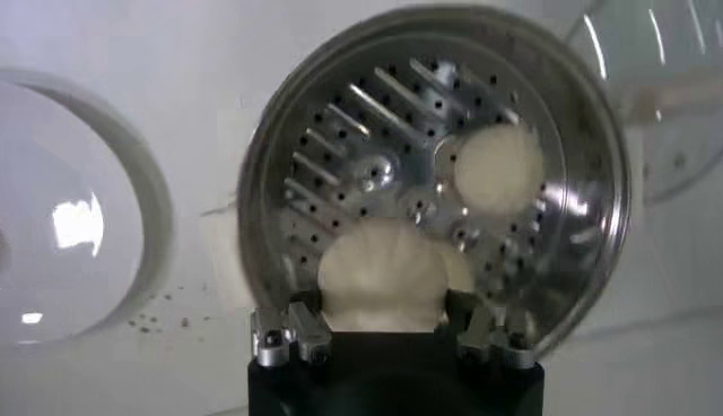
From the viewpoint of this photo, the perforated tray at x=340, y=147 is 32.4 cm away.
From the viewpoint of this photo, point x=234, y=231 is 27.6 cm away.
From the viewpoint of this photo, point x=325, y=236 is 34.2 cm away.
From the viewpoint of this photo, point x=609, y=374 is 59.6 cm away.
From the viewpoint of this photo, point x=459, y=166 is 31.8 cm away.
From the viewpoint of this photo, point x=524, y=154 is 29.3 cm away.
